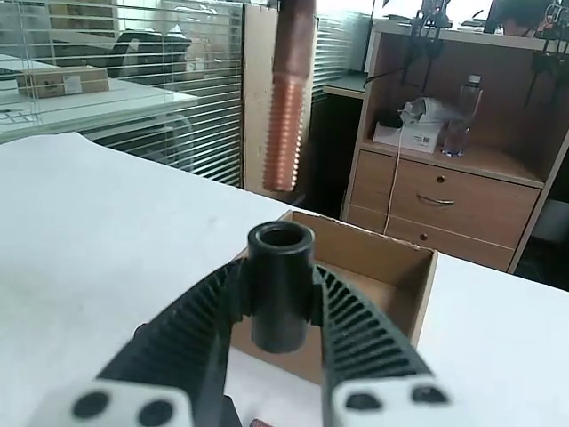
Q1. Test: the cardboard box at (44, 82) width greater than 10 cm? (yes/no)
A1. No.

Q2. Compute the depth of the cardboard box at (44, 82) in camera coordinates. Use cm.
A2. Approximately 84.4 cm.

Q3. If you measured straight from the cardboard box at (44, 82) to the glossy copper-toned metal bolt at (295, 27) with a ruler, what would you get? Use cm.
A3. Approximately 93.0 cm.

